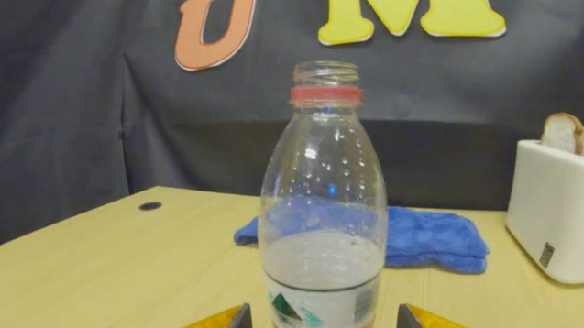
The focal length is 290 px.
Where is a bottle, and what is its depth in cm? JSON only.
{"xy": [323, 191], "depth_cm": 11.9}
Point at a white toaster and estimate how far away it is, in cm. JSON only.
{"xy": [576, 191], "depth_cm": 23.1}
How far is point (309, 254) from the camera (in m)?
0.12
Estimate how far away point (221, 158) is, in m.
0.67
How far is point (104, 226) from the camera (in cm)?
46.4
